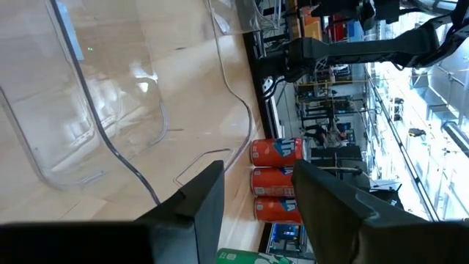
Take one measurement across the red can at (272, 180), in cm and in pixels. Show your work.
Physical size ≈ 6.3 cm
Opposite edges: (272, 167), (272, 196)
Apparent size = 196 - 167 = 29 px
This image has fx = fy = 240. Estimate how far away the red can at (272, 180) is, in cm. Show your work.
Distance from the camera = focal length * physical size / apparent size = 240 * 6.3 / 29 = 52.1 cm
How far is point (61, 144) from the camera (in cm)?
18.3
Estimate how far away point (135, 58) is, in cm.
25.7
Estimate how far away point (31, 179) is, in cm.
16.3
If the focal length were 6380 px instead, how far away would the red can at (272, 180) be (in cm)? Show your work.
Distance from the camera = focal length * physical size / apparent size = 6380 * 6.3 / 29 = 1386.0 cm
